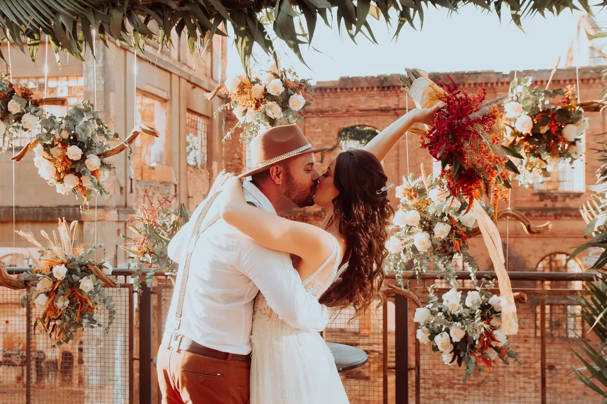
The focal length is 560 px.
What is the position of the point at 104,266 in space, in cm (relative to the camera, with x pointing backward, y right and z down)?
(-385, -137, 44)

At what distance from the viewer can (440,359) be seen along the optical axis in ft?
36.4

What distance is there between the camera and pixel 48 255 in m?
3.80

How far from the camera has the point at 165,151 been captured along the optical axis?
42.4 ft

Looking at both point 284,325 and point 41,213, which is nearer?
point 284,325

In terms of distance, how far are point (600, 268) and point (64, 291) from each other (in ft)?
10.6

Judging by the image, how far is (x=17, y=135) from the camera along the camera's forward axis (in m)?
3.86

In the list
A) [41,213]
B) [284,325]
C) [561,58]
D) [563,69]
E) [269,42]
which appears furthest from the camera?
[563,69]

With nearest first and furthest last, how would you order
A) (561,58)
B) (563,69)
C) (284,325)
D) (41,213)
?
(284,325), (561,58), (41,213), (563,69)

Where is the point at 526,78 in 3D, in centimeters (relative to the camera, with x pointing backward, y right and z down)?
(-335, 133, -74)

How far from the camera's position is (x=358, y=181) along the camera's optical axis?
85.5 inches

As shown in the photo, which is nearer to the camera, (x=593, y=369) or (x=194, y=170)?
(x=593, y=369)

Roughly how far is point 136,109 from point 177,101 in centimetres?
103

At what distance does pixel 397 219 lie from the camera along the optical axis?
138 inches

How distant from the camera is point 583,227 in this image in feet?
47.9

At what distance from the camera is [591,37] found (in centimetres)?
288

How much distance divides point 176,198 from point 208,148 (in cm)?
251

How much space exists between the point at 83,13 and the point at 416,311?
250 centimetres

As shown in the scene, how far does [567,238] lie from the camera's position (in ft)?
48.0

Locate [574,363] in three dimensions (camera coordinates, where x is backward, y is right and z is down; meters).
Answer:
(-12.55, 6.05, 3.62)

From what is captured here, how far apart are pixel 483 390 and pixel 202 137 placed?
9.35 meters

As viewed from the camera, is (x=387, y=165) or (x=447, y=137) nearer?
(x=447, y=137)

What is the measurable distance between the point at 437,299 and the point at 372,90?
12135mm
